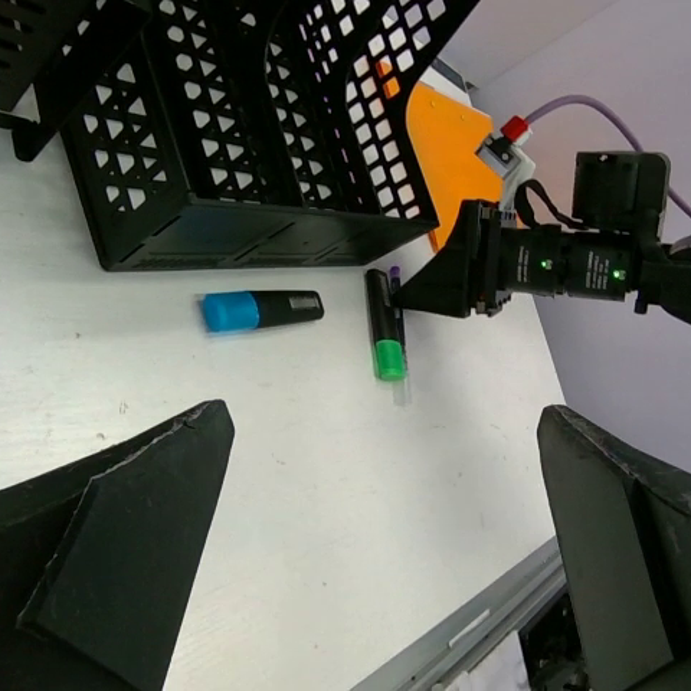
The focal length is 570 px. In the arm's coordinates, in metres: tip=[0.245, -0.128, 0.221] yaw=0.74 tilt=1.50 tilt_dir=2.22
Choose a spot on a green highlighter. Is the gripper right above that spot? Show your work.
Green highlighter: at (382, 320)
Spot straight below the gripper: (44, 538)
Error right in the picture: about 0.203 m
Error up in the picture: about 0.229 m
Picture right, in the arm's axes = (cos(yaw), sin(yaw)) = (cos(0.74), sin(0.74)) = (0.738, 0.674)
Picture up, in the arm's axes = (-sin(yaw), cos(yaw)) = (-0.674, 0.738)
Move = error right * picture right + error up * picture up = 0.203 * (0.738, 0.674) + 0.229 * (-0.674, 0.738) = (-0.005, 0.306) m
Goal = tip + move = (0.245, -0.128) + (-0.005, 0.306) = (0.240, 0.178) m
Distance to move = sqrt((-0.005)^2 + 0.306^2) = 0.306 m
Lined up (within 0.02 m)? 0.306 >= 0.02, so no
